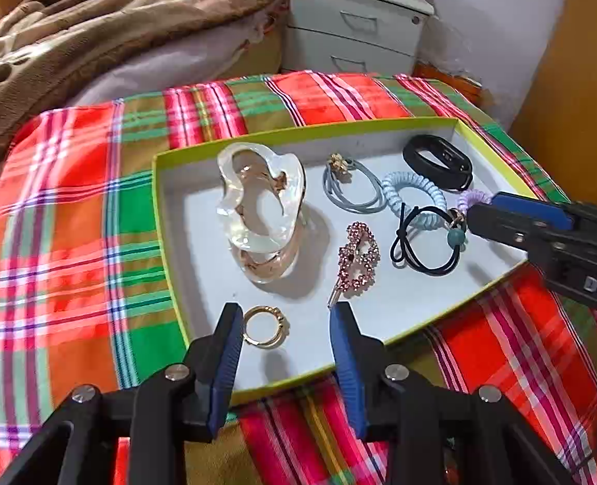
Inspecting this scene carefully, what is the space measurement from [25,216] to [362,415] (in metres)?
0.243

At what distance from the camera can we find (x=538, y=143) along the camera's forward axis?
94.5 cm

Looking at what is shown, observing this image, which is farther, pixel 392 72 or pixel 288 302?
pixel 392 72

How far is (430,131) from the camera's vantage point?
270 millimetres

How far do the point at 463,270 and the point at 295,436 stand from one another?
15.2cm

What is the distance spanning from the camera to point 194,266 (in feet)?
0.572

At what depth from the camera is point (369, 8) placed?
26.54 inches

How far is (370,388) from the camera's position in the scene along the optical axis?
0.247 ft

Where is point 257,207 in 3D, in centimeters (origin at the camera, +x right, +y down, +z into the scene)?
(-2.7, -2.3, 20.6)

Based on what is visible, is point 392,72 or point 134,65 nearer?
point 134,65

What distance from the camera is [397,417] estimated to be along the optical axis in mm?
66

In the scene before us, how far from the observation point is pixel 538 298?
19.5 centimetres

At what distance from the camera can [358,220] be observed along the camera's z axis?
0.693ft

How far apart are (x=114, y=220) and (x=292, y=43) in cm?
84.5

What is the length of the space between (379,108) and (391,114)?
14 millimetres

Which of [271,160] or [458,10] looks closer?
[271,160]

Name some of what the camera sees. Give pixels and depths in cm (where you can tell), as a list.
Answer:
- brown blanket (56, 44): 31.1 cm
- gold ring (265, 328)
- pink rhinestone clip (359, 253): 19.4 cm
- teal bead (454, 236): 20.3 cm

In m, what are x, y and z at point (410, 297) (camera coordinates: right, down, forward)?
(0.067, 0.033, 0.181)
